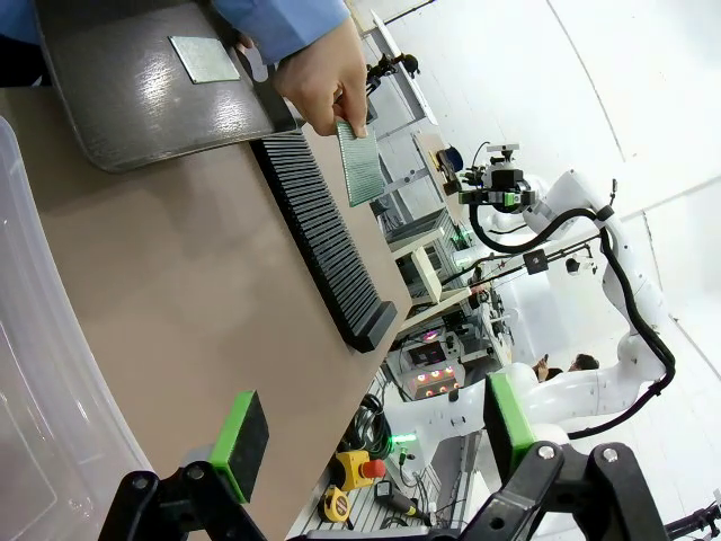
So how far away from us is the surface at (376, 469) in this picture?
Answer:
29 inches
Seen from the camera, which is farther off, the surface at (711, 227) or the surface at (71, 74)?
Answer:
the surface at (711, 227)
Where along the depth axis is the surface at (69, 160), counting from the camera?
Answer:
13 inches
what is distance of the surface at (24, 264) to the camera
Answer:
10 inches
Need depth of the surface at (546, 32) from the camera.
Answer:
104 inches
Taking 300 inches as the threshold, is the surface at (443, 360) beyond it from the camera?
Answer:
nope
